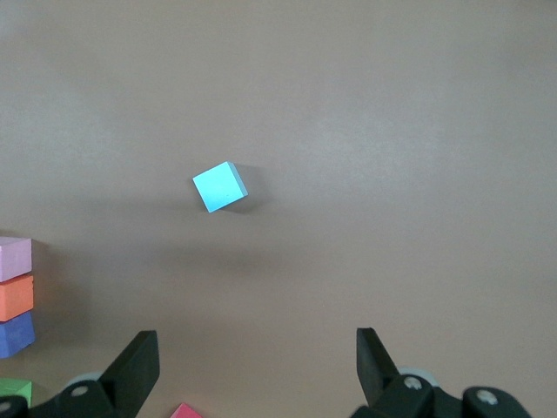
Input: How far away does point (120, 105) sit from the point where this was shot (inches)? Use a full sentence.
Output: Point (120, 105) has a depth from the camera of 22.3in.
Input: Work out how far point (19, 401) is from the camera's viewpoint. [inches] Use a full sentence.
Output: The range from the camera to point (19, 401) is 3.8in.
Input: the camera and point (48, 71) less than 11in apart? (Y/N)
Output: N
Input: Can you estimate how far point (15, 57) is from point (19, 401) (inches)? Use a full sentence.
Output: The segment joining point (19, 401) and point (15, 57) has a length of 26.7in.
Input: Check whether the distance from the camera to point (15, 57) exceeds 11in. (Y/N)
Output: Y
